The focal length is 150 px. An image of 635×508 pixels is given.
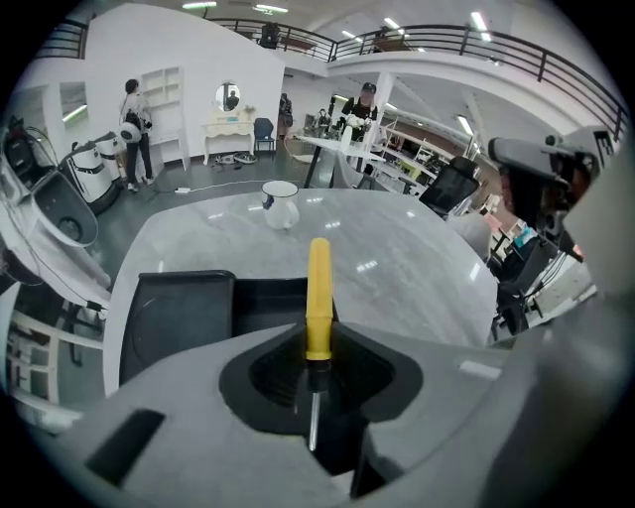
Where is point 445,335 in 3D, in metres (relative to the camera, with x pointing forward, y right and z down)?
(0.233, 0.270, 0.181)

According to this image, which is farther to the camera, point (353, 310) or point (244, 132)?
point (244, 132)

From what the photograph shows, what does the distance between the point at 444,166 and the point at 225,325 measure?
6.933ft

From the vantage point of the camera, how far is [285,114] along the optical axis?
3.947m

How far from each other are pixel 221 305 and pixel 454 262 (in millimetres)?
647

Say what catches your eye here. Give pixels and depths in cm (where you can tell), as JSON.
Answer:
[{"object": "container", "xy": [184, 317], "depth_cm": 13.6}, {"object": "screwdriver", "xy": [317, 295]}]

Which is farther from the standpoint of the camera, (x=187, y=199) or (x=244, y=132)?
(x=244, y=132)

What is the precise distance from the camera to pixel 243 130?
216.5cm

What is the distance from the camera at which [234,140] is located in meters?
2.394

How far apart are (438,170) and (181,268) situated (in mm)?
3362

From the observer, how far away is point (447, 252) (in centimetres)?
44.2

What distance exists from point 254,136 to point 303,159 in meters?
1.667

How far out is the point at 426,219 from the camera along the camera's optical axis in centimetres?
57.5

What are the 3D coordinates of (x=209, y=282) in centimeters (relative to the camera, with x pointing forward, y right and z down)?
(16.7, -13.9, 4.1)

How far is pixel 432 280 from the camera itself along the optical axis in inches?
13.13

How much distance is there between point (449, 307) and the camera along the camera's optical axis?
28.5cm

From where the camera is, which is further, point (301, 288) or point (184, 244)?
point (184, 244)

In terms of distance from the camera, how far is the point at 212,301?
6.15 inches
